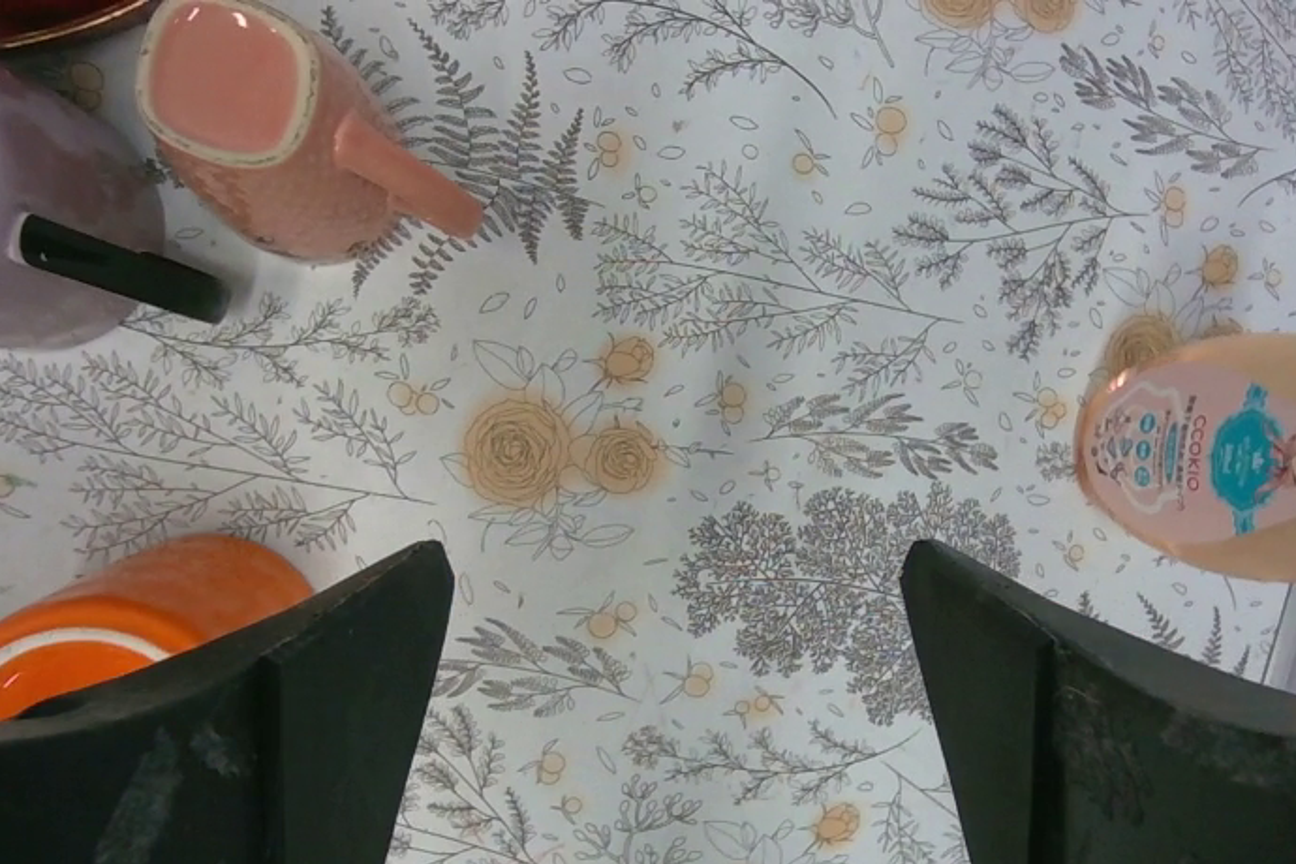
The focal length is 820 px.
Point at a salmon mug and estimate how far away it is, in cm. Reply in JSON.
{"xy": [277, 136], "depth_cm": 21.2}
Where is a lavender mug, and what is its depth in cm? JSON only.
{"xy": [17, 198], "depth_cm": 21.0}
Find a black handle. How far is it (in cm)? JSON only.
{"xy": [143, 277], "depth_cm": 23.7}
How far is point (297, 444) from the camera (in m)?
0.301
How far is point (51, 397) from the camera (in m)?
0.285
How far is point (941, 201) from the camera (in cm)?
34.0
